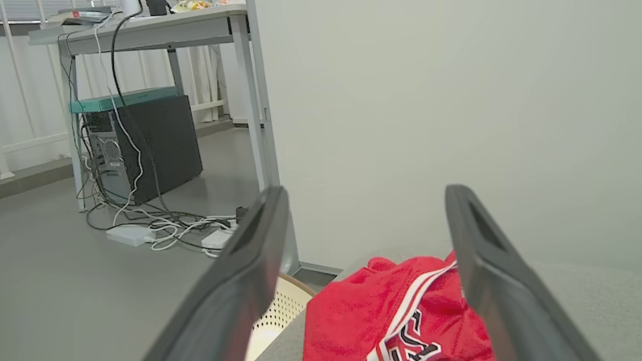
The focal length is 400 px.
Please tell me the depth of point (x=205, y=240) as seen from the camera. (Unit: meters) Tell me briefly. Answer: In camera coordinates, point (x=205, y=240) has a depth of 1.556 m.
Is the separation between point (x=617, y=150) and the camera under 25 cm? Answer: No.
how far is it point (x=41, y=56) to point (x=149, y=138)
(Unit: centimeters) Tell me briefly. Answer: The Euclidean distance from point (x=41, y=56) to point (x=149, y=138) measures 100.9 cm.
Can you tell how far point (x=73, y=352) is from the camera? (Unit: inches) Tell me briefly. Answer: Along the camera's viewing axis, point (x=73, y=352) is 42.1 in out.
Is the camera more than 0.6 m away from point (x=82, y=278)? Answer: Yes.
